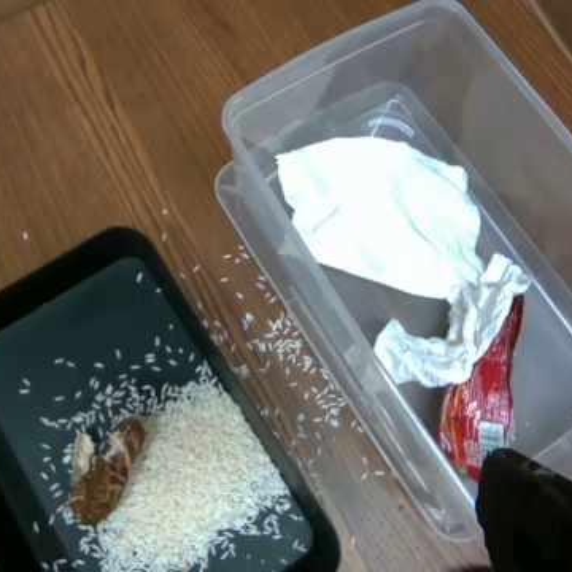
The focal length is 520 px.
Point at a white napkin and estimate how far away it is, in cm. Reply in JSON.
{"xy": [386, 216], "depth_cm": 39.1}
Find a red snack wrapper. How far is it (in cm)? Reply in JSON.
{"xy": [475, 428], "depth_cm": 34.4}
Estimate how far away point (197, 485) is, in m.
0.35
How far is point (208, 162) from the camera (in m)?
0.42
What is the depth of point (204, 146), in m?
0.43
